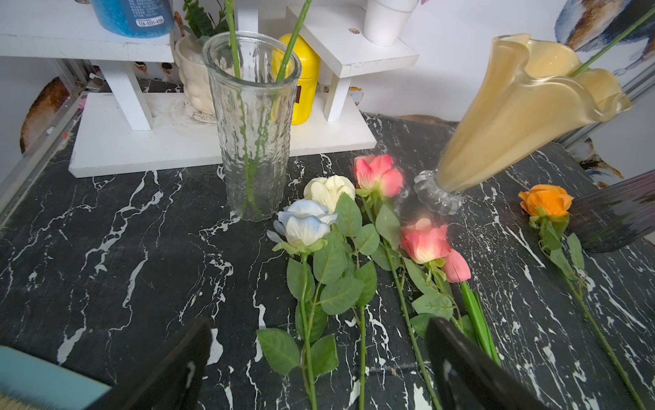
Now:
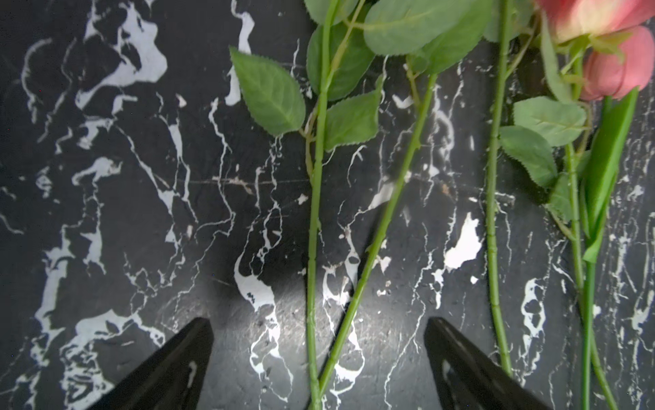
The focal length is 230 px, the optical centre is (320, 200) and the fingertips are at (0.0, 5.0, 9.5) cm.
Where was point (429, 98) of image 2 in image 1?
[364, 318]
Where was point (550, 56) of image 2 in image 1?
[416, 276]
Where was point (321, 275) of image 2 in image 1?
out of view
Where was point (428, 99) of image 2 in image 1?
[363, 321]
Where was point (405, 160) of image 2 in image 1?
[362, 363]
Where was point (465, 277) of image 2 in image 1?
out of view
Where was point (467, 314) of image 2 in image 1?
out of view
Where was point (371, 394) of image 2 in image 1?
out of view
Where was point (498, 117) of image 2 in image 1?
[406, 313]
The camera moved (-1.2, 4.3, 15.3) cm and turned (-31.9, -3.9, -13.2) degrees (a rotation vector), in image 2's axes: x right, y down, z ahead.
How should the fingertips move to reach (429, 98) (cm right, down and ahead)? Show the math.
Match in image 1: (364, 318)
Lens distortion: small, but non-square pixels can throw off triangulation
Depth ~ 14.8 cm
Right of the camera ~ 7.1 cm
Down from the camera ~ -6.1 cm
Offset = (right, down, depth) - fingertips = (7.1, -6.1, 14.8) - (0.0, 5.0, 9.5) = (7.1, -11.1, 5.3) cm
Would closing now pinch that exact spot? no
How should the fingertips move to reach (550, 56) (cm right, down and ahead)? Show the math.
Match in image 1: (416, 276)
Lens distortion: small
Corrected for the turn = (416, 276) rotated by (31.9, 3.9, 13.2) degrees = (425, 167)
Disparity in x = 425 - 550 = -125 px
Pixels from centre = 425 - 320 = 105 px
Depth = (focal length * move right - pixels from centre * move ahead) / disparity = (230 * (-1.2) - 105 * 15.3) / (-125) = (-276 - 1606.5) / (-125) = -1882.5 / (-125) = 15.1 cm
Right of the camera ~ 15.2 cm
Down from the camera ~ -8.9 cm
Offset = (right, down, depth) - fingertips = (15.2, -8.9, 15.1) - (0.0, 5.0, 9.5) = (15.2, -13.9, 5.6) cm
Would closing now pinch that exact spot? no
